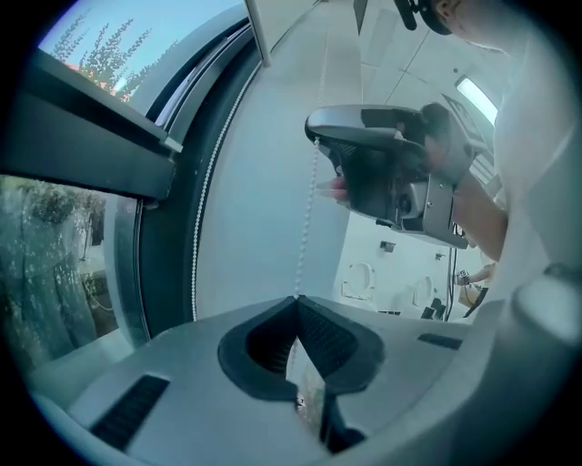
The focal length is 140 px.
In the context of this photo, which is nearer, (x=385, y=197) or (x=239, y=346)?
(x=239, y=346)

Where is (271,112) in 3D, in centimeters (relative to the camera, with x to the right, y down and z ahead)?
(-3.8, -21.2, 19.7)

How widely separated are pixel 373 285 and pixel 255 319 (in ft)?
6.41

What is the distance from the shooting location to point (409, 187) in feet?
0.30

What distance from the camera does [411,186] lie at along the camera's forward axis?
89 millimetres

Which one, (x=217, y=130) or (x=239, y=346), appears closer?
(x=239, y=346)

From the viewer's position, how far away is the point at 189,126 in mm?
154

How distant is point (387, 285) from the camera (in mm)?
1572

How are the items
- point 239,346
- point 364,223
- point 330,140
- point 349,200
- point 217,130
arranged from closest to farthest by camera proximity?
point 239,346 → point 330,140 → point 349,200 → point 217,130 → point 364,223

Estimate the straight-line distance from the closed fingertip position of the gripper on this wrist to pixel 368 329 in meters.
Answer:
0.06

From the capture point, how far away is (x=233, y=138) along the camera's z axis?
0.20 m

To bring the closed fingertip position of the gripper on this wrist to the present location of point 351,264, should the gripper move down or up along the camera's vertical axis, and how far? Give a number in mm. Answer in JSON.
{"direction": "down", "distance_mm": 348}

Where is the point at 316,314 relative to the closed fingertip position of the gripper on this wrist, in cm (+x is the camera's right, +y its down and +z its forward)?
(0.7, 0.2, -2.8)

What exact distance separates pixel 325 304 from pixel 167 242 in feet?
0.81

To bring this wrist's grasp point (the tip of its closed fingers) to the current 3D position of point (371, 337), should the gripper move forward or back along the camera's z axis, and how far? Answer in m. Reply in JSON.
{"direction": "back", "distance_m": 0.058}

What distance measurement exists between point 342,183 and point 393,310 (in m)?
2.27

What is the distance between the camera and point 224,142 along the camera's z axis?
0.666 feet

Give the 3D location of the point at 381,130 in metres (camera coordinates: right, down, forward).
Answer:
(0.068, -0.078, 0.081)

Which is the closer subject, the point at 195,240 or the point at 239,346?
the point at 239,346

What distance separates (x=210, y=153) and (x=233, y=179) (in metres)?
0.06

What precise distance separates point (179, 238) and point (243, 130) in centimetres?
21.2

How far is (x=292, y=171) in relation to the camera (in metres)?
0.20

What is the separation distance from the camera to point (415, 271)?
1.54 m

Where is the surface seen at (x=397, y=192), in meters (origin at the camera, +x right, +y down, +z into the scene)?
(0.102, -0.038, 0.112)

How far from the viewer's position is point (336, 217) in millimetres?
204

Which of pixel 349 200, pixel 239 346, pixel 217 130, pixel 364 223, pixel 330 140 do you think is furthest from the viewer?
pixel 364 223

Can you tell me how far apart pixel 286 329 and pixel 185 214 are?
0.686 ft
